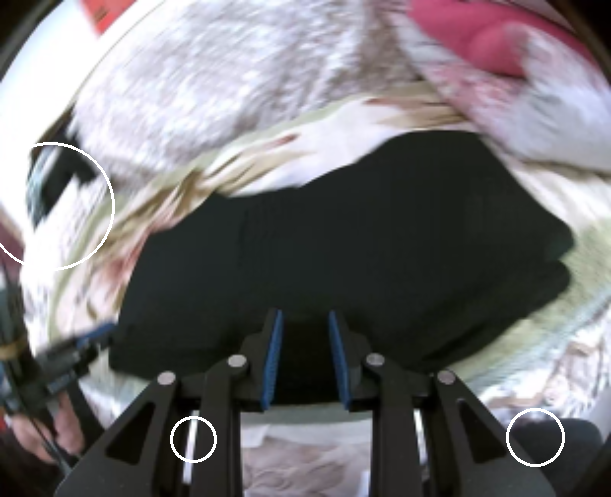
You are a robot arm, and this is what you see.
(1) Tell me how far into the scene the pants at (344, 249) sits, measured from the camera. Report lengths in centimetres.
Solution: 15.9 cm
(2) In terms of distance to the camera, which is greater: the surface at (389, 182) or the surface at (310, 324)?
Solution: The surface at (389, 182)
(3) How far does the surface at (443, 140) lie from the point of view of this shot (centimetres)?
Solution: 16.9 cm
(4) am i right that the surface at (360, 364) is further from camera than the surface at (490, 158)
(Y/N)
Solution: N
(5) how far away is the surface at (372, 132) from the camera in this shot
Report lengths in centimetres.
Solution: 23.9 cm
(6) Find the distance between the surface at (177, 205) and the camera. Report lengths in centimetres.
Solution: 37.1 cm
